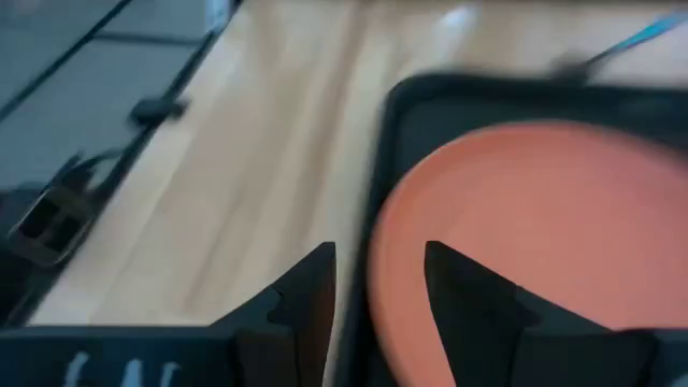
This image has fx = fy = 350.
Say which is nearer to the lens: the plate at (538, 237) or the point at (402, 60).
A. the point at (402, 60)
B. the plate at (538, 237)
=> B
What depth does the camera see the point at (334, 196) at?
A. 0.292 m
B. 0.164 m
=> A
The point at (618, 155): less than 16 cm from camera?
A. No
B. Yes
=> A
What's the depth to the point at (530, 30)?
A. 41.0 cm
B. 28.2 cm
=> A
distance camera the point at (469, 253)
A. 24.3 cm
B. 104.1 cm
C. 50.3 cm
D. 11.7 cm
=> A
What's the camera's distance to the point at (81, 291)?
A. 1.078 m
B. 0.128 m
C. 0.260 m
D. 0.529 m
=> C
